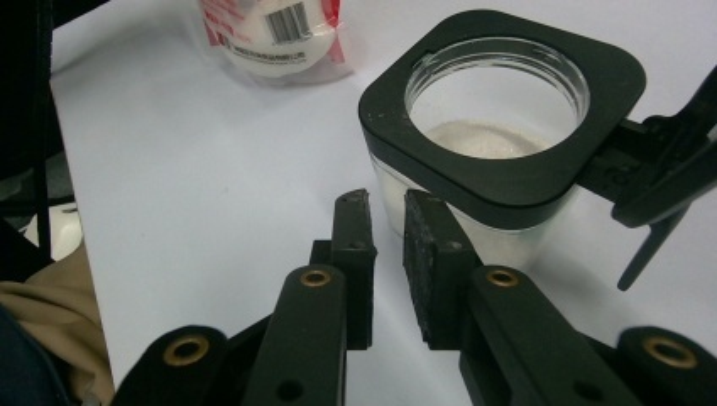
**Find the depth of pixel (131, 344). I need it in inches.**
Around 7.7 inches

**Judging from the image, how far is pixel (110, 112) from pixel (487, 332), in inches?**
Around 14.0 inches

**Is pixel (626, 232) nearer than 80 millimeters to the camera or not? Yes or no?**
No

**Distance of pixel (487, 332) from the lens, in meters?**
Around 0.063 meters

